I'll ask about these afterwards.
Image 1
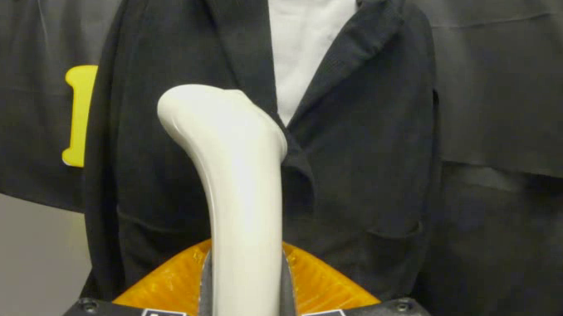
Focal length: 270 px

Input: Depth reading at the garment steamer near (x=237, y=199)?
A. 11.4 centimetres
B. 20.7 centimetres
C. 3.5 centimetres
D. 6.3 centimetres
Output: A. 11.4 centimetres
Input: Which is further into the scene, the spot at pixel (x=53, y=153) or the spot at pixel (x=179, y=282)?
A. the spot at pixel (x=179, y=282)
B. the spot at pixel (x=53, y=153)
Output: B. the spot at pixel (x=53, y=153)
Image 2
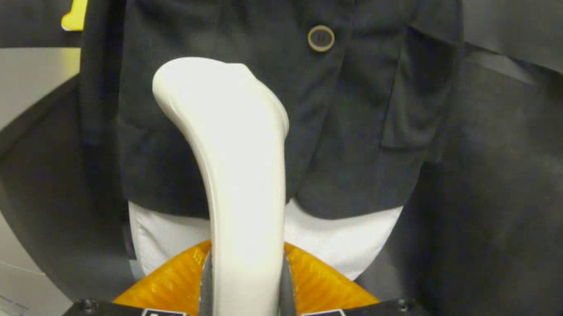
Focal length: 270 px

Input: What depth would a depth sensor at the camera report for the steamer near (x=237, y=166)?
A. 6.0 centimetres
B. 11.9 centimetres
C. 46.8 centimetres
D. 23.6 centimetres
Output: B. 11.9 centimetres
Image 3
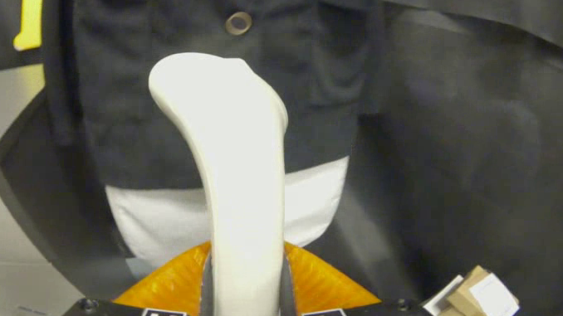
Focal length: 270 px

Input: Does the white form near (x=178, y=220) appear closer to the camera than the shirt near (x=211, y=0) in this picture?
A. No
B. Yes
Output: A. No
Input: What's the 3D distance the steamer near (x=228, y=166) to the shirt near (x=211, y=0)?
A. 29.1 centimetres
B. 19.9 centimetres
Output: B. 19.9 centimetres
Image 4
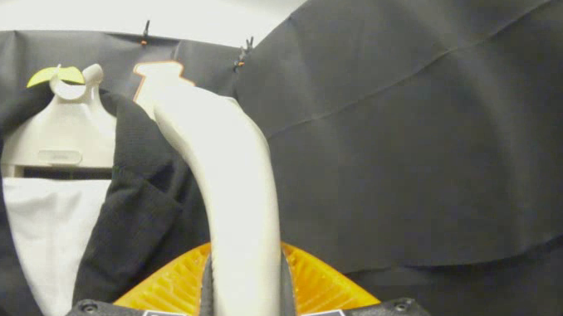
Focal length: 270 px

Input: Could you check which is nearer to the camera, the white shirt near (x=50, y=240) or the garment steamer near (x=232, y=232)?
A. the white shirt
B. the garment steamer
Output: B. the garment steamer
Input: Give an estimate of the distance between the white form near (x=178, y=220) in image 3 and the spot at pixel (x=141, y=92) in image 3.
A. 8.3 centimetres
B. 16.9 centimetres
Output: B. 16.9 centimetres
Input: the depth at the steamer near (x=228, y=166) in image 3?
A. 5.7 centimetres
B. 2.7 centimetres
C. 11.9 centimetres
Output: C. 11.9 centimetres
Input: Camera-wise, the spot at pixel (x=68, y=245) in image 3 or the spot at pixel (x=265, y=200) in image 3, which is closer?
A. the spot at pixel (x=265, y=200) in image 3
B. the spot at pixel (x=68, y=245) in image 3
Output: A. the spot at pixel (x=265, y=200) in image 3
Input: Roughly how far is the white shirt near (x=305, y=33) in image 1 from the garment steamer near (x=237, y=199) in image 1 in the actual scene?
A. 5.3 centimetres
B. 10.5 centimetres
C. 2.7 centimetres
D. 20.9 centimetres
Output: D. 20.9 centimetres
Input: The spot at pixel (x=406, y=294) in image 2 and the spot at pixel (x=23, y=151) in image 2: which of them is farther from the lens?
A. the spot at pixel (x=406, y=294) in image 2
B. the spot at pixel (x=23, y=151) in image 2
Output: A. the spot at pixel (x=406, y=294) in image 2
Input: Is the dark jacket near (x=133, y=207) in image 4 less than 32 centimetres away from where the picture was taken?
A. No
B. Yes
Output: B. Yes
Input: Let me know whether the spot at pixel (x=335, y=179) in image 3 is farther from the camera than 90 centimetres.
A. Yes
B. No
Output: B. No
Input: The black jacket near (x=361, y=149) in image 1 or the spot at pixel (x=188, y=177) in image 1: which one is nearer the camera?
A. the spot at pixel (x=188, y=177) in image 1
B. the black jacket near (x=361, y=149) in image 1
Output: A. the spot at pixel (x=188, y=177) in image 1
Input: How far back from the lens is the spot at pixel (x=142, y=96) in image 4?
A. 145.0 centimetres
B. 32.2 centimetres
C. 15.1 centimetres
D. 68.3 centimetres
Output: D. 68.3 centimetres
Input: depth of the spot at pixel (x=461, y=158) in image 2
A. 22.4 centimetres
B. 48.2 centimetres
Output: B. 48.2 centimetres
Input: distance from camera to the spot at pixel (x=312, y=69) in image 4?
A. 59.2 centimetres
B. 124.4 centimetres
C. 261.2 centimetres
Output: A. 59.2 centimetres
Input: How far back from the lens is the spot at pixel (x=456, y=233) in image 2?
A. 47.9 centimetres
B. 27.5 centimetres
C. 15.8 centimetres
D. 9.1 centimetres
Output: A. 47.9 centimetres
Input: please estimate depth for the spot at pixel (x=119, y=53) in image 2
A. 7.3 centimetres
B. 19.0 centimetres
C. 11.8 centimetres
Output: B. 19.0 centimetres
